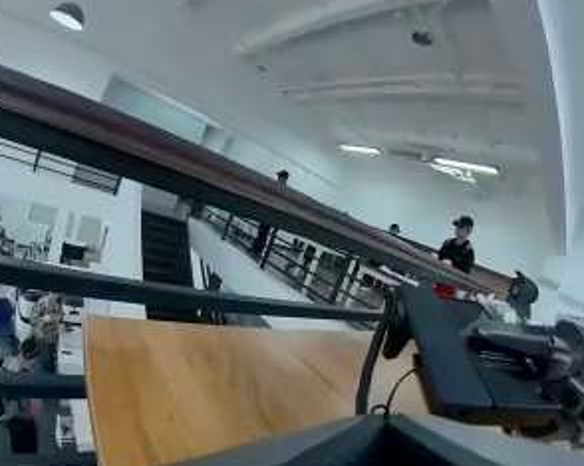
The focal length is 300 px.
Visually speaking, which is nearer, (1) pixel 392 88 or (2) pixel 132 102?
(1) pixel 392 88

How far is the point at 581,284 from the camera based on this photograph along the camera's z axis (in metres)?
3.552

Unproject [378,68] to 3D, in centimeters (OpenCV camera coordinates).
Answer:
(125.9, -268.0, 439.0)

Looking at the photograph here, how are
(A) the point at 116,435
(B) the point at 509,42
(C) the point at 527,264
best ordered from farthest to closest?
(C) the point at 527,264 → (B) the point at 509,42 → (A) the point at 116,435

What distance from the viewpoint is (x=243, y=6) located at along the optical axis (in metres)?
4.492

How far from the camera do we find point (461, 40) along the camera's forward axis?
113.49 inches

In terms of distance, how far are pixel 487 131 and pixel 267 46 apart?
168.46 inches

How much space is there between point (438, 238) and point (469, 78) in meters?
3.099

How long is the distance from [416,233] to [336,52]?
3.709 metres

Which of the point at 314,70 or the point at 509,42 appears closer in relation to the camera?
the point at 509,42

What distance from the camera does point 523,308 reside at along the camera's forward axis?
1413 mm

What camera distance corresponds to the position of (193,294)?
1.772 ft

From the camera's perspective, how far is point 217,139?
26.045 feet

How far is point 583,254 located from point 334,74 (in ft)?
18.509

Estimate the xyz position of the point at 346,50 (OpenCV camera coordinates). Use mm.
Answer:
(730, -2901, 4351)

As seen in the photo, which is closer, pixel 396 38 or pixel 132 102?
pixel 396 38

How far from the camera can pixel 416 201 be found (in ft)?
19.503

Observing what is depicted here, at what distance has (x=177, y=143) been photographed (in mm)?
436

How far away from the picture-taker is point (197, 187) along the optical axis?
46.5 centimetres

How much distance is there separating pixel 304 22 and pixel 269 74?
258.7 cm

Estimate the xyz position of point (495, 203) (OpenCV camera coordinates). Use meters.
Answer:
(3.909, -0.664, 4.962)

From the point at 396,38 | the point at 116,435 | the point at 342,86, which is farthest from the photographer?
the point at 342,86

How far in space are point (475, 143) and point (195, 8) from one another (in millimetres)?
5735
